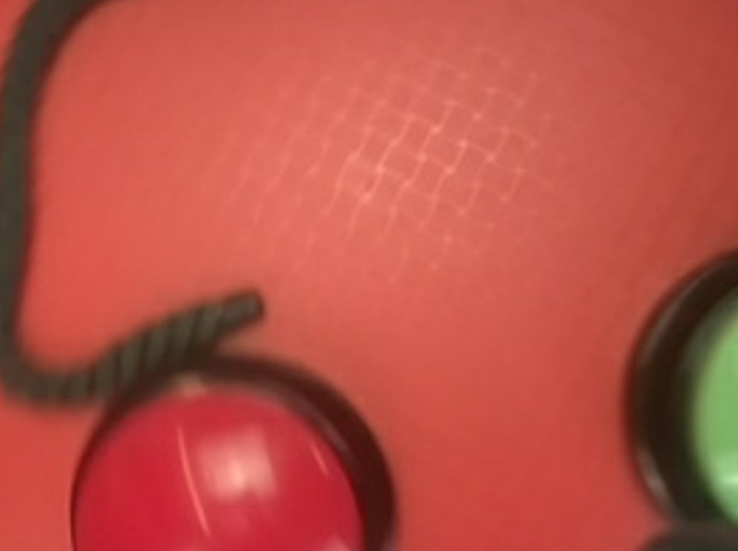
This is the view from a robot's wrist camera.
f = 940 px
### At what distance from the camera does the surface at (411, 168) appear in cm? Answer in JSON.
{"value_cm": 25.7}

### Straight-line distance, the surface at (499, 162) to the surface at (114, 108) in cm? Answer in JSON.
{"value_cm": 10.7}

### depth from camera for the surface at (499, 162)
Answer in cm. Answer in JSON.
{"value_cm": 25.7}

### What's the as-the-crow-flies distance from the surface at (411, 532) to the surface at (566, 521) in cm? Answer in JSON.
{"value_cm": 4.1}

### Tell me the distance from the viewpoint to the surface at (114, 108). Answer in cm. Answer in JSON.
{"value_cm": 26.0}

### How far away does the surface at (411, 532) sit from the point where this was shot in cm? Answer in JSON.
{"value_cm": 24.9}

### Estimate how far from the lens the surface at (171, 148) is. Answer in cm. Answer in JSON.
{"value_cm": 25.9}

